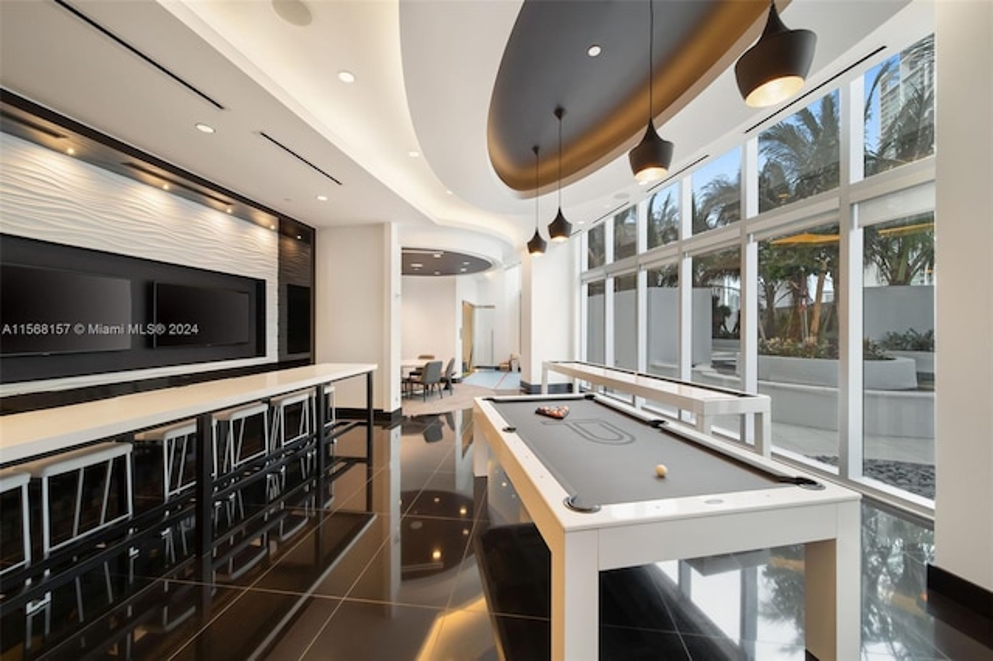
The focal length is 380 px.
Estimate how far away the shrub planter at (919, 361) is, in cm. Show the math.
Endpoints: (887, 352), (934, 354)
Physical span ≈ 37.0 cm
Span in the image = √((934 - 887)² + (354 - 352)²) = 47 px
Depth = focal length · physical span / span in the image = 380 · 37.0 / 47 = 299.1 cm
